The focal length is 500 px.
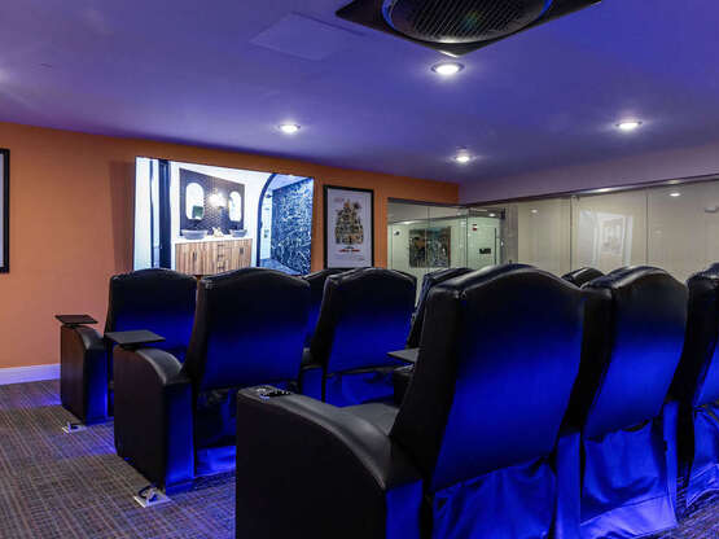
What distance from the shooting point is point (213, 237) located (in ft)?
19.1

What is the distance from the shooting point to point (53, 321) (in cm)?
494

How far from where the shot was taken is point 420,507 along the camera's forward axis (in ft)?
3.49

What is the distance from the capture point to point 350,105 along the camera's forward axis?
14.1 feet

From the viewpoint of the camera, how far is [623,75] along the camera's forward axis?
361 centimetres

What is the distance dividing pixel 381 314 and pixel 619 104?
317cm

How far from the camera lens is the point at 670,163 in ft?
19.9

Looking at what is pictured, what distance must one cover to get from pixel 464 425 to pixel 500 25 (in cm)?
169

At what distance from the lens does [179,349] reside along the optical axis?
3.15 m

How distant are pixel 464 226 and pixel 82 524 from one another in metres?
7.34

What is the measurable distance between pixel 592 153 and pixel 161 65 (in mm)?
5026

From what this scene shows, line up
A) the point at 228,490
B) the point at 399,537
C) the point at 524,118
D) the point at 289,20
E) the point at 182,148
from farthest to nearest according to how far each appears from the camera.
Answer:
the point at 182,148, the point at 524,118, the point at 289,20, the point at 228,490, the point at 399,537

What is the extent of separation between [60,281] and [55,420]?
6.80ft

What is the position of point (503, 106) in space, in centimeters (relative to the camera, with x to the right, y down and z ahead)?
(122, -139, 431)

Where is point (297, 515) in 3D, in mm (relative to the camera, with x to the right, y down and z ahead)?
(-155, 609, 1243)

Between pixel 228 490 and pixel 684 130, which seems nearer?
pixel 228 490

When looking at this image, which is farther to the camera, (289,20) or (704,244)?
(704,244)

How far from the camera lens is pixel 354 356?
254 centimetres

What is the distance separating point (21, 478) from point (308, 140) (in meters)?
4.13

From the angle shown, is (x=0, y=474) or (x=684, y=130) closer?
(x=0, y=474)

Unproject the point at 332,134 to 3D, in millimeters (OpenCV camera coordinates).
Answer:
(-287, -1421, 5269)

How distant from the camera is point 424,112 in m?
4.47

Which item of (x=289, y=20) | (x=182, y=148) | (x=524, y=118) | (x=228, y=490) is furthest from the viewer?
(x=182, y=148)
